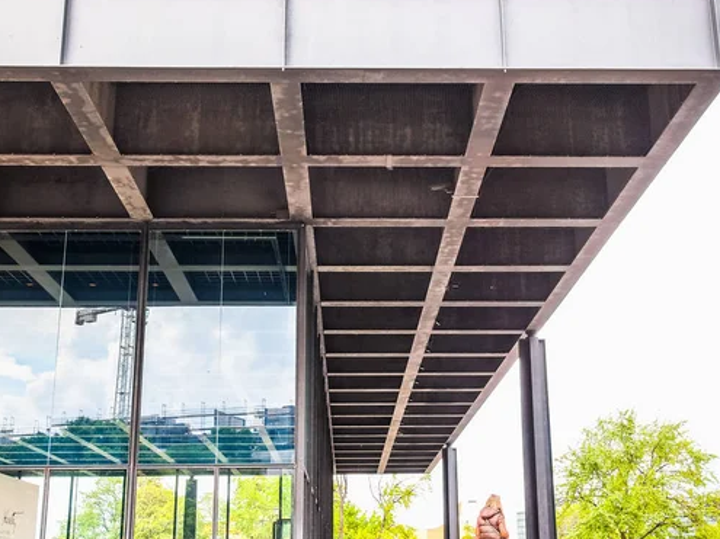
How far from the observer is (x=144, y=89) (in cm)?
1378

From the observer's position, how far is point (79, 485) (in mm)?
14681

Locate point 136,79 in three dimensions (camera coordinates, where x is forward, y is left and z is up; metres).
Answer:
(11.85, 2.75, 2.34)

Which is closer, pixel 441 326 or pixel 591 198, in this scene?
pixel 591 198

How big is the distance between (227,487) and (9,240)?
5745 mm

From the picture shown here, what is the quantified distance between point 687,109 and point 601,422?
2344 inches

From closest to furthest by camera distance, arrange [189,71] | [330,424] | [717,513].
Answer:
[189,71], [330,424], [717,513]

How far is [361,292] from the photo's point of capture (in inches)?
855

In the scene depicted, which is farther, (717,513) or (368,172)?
(717,513)

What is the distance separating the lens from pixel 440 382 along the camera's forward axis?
3286 cm

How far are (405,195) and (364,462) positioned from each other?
1664 inches

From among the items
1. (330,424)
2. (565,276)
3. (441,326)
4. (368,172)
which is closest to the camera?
(368,172)

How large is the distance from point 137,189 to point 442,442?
34989 millimetres

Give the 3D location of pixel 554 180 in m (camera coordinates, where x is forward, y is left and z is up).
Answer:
(16.79, -3.43, 1.56)

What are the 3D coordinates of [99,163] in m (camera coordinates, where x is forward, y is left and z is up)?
(14.20, 3.82, 1.56)

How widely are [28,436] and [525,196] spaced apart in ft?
29.9

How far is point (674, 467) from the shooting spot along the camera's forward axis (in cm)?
6525

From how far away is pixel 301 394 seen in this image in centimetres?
1535

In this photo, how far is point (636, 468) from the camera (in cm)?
6576

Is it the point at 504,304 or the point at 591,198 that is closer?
the point at 591,198

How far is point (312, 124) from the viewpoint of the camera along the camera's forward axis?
1405 cm

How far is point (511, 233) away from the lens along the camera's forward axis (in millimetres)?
19307

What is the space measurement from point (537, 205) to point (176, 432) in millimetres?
7227
